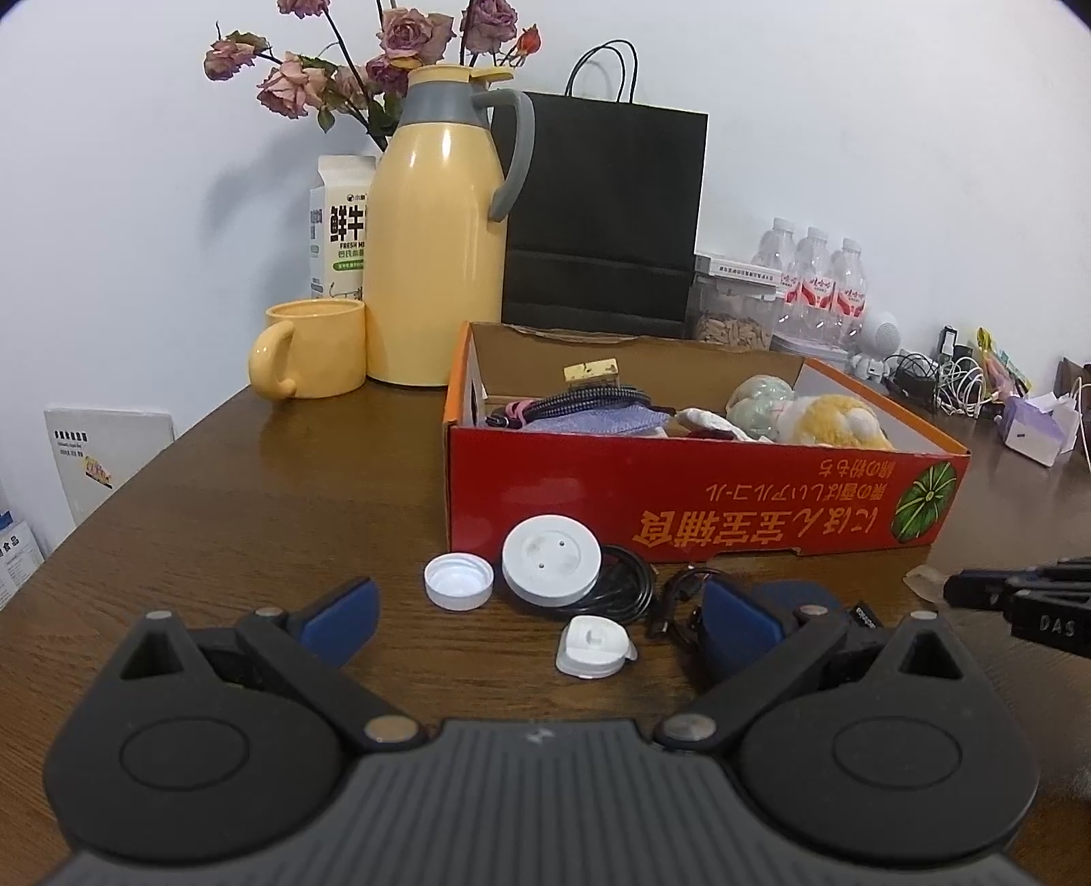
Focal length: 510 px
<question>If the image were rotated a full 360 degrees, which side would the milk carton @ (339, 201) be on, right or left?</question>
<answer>left</answer>
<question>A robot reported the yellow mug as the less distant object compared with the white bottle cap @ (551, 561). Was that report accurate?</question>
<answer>no</answer>
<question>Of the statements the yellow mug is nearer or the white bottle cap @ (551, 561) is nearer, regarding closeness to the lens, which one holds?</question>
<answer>the white bottle cap is nearer</answer>
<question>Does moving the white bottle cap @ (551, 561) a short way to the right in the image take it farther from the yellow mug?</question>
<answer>yes</answer>
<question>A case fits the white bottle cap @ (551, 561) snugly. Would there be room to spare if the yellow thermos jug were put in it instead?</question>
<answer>no</answer>
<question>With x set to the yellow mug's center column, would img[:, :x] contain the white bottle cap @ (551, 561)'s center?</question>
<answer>no</answer>
